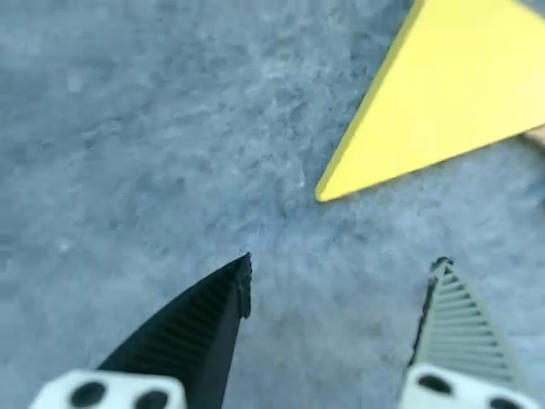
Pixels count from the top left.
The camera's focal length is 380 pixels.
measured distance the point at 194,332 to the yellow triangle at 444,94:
0.09 metres.
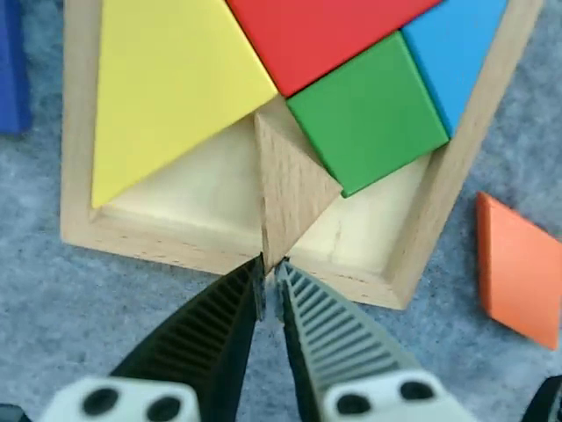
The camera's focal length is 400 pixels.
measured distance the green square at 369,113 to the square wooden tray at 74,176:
0.09 metres.
